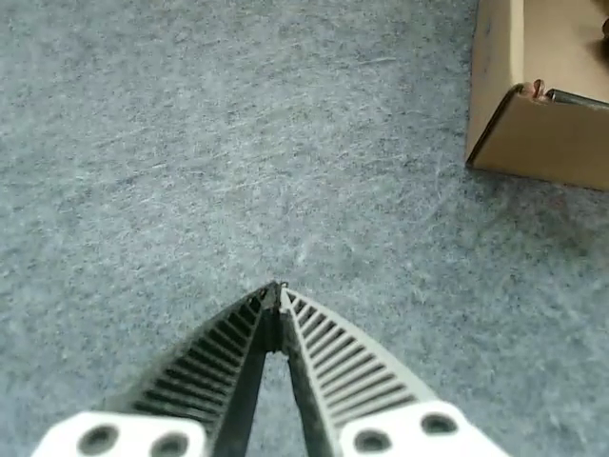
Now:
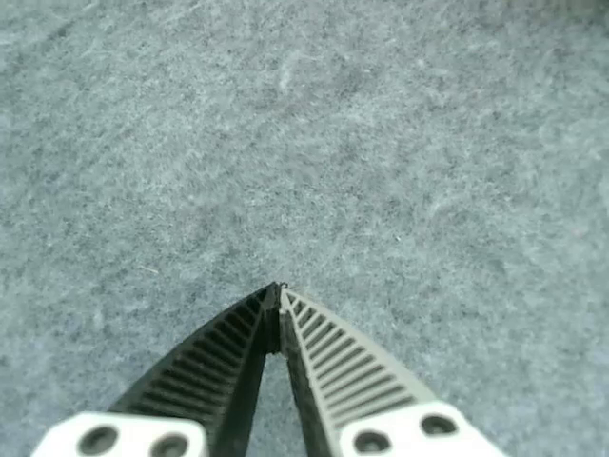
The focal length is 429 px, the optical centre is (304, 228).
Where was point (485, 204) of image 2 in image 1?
[451, 392]
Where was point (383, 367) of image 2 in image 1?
on the gripper
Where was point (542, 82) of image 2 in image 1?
[501, 299]
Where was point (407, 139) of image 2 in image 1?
[393, 323]
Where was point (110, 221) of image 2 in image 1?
[126, 345]
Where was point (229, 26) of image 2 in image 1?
[266, 206]
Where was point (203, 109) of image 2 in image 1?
[230, 265]
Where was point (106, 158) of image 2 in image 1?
[137, 289]
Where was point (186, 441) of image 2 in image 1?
on the gripper
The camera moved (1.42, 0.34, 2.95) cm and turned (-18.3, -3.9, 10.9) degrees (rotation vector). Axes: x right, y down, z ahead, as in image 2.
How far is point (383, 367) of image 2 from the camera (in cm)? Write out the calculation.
Same point in image 1: it moves with the camera, so can't triangulate
Depth ≈ 9.2 cm
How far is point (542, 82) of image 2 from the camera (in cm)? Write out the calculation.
Same point in image 1: (501, 299)
Lens distortion: small
With the camera's turn undone = (501, 299) rotated by (18.3, 3.9, -10.9) degrees = (537, 118)
Disparity in y = 118 - 82 = 36 px
Pixels from centre = 118 - 228 = -110 px
Depth = (focal length * move down - pixels from centre * move ahead) / disparity = (429 * 0.34 - (-110) * 2.95) / 36 = (145.86 - (-324.5)) / 36 = 470.36 / 36 = 13.1 cm
